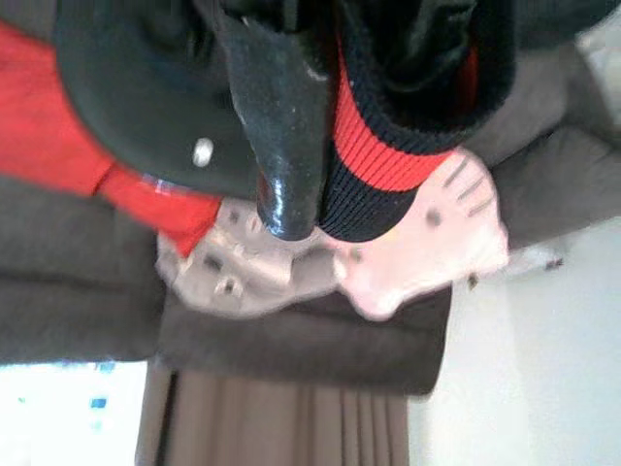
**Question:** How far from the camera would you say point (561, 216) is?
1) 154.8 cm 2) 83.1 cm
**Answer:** 2

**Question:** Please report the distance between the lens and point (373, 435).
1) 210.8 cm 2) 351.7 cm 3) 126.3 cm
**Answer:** 3

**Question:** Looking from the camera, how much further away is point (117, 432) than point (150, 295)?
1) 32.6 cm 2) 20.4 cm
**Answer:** 2

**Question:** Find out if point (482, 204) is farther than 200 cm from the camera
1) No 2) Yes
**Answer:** 1

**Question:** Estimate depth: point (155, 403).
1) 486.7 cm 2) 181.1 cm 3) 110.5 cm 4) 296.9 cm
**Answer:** 3

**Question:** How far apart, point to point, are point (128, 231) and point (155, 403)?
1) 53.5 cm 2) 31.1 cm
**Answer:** 1

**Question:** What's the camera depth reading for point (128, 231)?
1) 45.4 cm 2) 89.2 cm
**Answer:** 2

